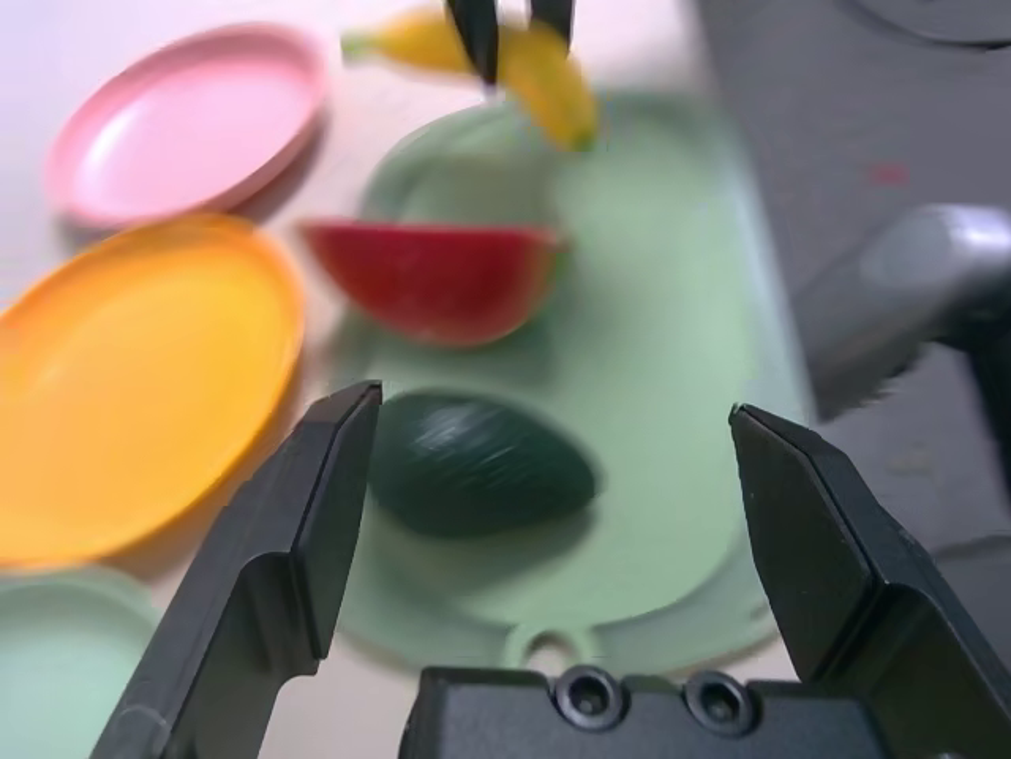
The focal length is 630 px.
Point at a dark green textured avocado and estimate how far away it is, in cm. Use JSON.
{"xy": [465, 465], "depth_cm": 21.9}
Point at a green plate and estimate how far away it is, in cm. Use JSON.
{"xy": [661, 328], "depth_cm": 30.6}
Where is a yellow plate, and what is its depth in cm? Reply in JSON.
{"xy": [149, 356], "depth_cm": 35.1}
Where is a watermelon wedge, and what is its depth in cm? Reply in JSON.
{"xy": [447, 285], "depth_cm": 24.9}
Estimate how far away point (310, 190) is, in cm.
41.3
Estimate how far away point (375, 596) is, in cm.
26.5
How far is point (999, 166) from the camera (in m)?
1.256
